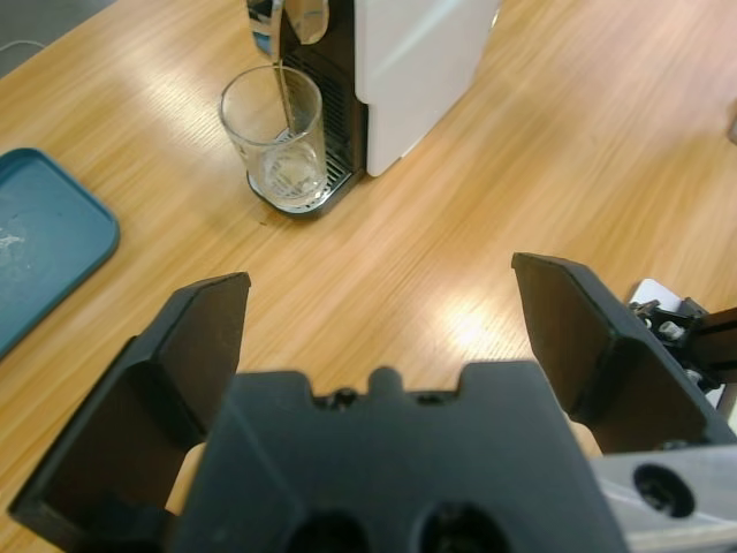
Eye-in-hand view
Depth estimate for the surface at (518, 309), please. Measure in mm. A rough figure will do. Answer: 326
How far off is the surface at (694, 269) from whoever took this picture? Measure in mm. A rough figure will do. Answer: 351
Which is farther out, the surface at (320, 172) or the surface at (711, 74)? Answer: surface at (711, 74)
